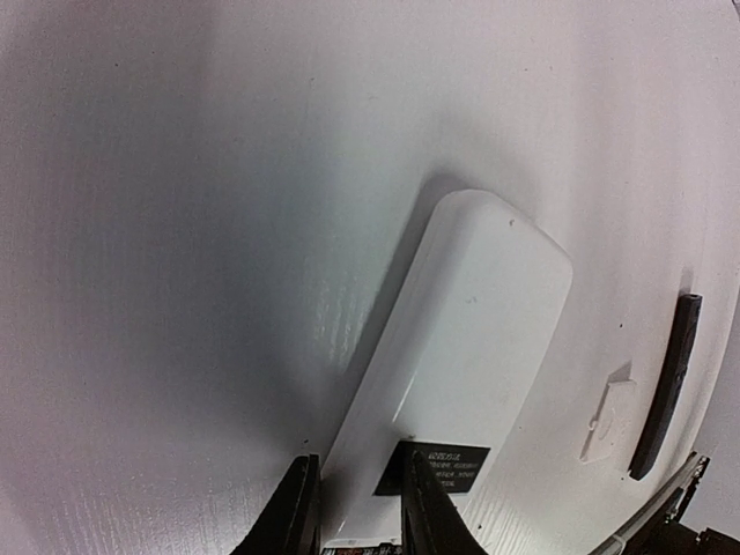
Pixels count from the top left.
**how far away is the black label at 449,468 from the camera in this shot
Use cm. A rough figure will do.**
10 centimetres

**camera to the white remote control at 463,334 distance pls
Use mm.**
91 millimetres

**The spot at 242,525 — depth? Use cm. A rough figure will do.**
9 centimetres

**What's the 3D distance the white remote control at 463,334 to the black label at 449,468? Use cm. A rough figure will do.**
4 centimetres

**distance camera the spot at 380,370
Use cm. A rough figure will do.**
9 centimetres

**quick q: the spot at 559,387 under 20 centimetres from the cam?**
yep

